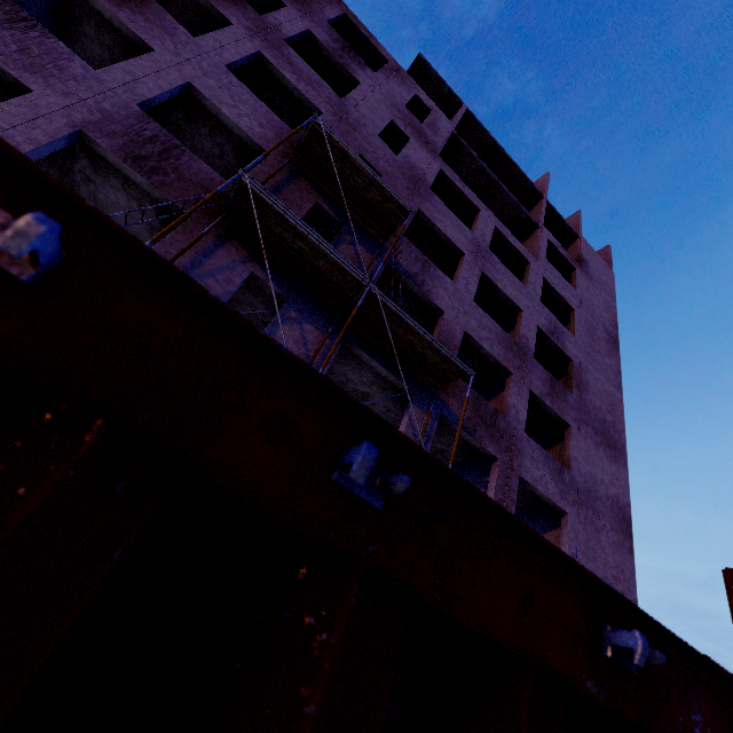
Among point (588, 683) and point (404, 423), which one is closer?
point (588, 683)

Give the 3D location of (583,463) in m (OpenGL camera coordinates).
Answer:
(9.30, -4.15, -15.70)

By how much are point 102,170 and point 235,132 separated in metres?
4.01

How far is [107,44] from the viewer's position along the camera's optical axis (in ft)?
37.6

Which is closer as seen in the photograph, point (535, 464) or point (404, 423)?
point (404, 423)

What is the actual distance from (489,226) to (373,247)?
8.69 m

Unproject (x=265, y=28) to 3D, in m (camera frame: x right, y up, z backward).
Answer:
(-3.84, 12.83, -13.89)

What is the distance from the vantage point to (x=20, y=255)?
242 millimetres

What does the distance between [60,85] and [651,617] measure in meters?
13.2

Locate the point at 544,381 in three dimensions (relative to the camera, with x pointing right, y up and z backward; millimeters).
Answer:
(7896, -686, -16250)

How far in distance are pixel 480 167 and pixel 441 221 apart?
8033mm

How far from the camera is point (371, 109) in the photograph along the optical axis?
53.0 feet

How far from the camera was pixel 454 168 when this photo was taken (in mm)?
21844

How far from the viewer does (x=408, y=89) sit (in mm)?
18797

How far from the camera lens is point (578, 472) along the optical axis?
1526 centimetres

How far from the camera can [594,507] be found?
1501cm

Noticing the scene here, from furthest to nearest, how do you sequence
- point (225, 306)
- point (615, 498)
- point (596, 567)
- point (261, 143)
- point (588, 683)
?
point (615, 498)
point (596, 567)
point (261, 143)
point (588, 683)
point (225, 306)

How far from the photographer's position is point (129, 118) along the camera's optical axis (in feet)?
30.8

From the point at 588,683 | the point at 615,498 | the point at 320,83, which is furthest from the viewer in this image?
the point at 615,498

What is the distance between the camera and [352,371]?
42.2ft

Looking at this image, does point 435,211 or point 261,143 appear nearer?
point 261,143

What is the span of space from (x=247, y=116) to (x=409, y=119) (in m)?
9.26

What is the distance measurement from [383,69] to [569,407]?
18579mm
